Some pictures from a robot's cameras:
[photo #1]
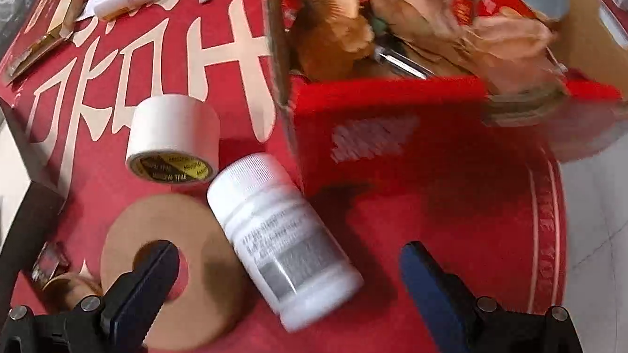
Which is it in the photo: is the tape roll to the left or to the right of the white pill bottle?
Left
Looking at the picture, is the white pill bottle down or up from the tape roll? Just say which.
Down
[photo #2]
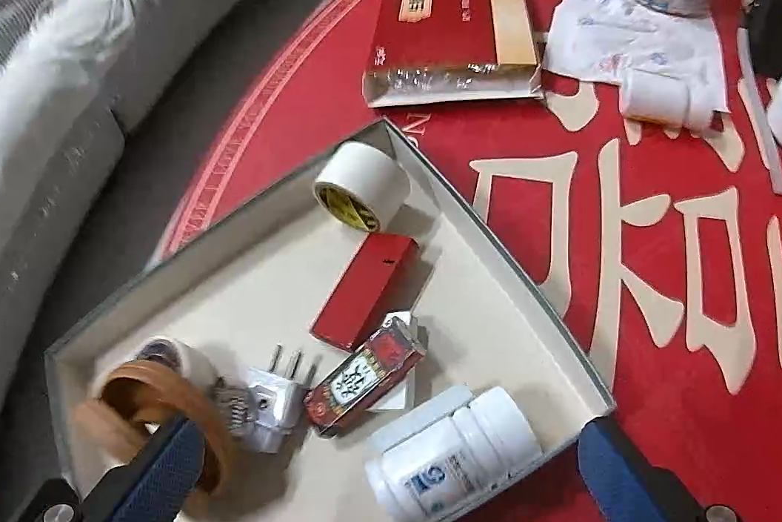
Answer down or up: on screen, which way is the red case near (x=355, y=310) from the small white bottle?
Up
